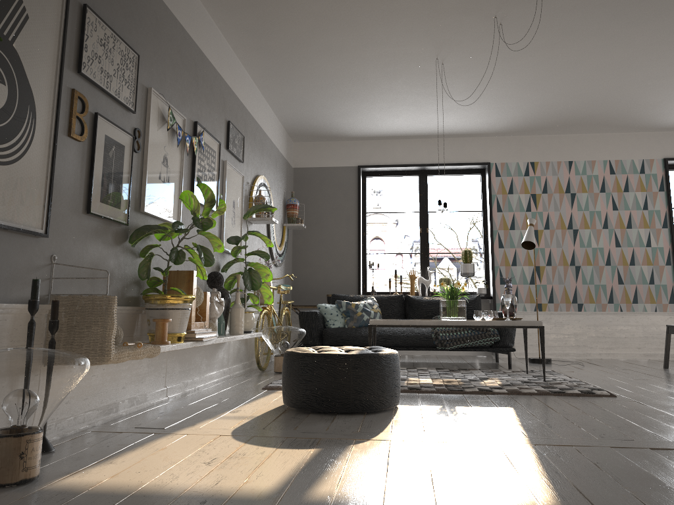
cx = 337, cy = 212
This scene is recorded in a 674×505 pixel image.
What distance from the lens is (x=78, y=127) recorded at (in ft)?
9.38

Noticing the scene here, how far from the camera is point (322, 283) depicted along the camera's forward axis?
8.05 metres

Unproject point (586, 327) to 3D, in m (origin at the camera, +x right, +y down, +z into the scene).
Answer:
(3.24, 1.49, 7.54)

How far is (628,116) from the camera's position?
23.8 feet

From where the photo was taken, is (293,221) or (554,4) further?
(293,221)

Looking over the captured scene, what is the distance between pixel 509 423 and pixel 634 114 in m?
5.49

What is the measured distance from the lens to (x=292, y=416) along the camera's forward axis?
324 cm

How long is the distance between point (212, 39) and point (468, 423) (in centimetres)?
361

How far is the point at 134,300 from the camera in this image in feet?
11.2

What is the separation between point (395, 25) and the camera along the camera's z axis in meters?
5.00

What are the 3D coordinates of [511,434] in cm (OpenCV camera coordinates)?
(83, 105, 277)

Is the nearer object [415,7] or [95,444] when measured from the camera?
[95,444]

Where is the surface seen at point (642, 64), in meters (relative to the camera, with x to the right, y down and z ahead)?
(3.01, -1.47, 5.74)

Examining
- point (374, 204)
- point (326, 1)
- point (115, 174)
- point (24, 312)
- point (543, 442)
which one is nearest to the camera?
point (24, 312)

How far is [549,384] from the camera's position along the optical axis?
4564 mm

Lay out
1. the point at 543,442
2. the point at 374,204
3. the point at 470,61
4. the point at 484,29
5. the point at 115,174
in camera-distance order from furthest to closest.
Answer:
1. the point at 374,204
2. the point at 470,61
3. the point at 484,29
4. the point at 115,174
5. the point at 543,442

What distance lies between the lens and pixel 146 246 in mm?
3486

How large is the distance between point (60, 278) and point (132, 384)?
1044 mm

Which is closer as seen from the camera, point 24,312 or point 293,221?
point 24,312

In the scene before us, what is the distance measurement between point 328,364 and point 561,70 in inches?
164

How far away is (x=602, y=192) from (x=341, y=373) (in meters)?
5.88

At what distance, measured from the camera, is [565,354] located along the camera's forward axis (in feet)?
24.6

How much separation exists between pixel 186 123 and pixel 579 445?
10.7ft
